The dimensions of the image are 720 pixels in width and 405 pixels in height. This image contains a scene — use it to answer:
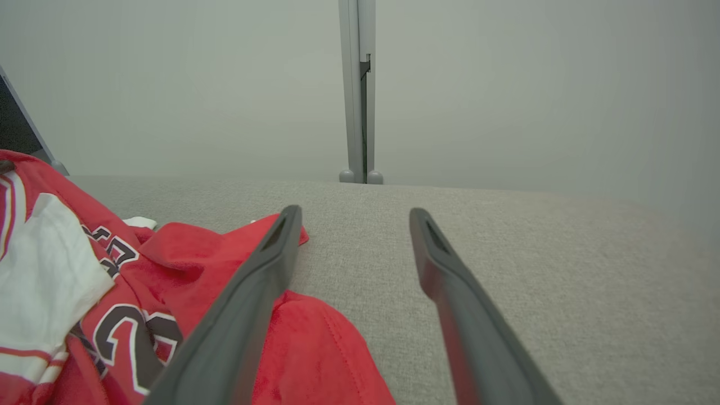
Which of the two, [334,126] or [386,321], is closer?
[386,321]

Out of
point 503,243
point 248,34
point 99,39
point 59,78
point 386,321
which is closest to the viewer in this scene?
point 386,321

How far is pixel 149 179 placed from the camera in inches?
16.69

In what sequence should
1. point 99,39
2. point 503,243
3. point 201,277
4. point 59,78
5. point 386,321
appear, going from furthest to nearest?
point 59,78 > point 99,39 > point 503,243 > point 386,321 > point 201,277

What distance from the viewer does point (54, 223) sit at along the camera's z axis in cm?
19.3

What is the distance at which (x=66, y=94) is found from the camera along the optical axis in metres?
0.696

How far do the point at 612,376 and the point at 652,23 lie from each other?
0.597 metres

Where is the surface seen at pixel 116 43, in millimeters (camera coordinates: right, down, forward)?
(-553, -357, 600)

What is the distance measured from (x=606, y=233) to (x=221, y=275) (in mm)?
356

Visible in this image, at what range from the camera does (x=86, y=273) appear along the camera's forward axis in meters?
0.173

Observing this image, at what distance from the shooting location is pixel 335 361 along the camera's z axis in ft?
0.491

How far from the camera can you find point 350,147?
65.1 cm

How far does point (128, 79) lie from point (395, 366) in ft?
2.782

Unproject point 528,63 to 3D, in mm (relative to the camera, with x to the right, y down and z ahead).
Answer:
(316, -251, 497)

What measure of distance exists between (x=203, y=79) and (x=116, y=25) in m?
0.221

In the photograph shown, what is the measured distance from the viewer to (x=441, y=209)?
32.2cm

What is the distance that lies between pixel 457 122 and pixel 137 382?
1.983ft

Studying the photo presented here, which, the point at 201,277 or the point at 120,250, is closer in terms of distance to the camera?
the point at 201,277

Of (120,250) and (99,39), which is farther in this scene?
(99,39)

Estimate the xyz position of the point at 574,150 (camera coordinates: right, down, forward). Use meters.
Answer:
(0.457, -0.102, 0.564)

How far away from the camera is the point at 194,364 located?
0.052 metres

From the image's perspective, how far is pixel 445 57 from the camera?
516 millimetres

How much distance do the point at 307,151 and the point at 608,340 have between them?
613 millimetres
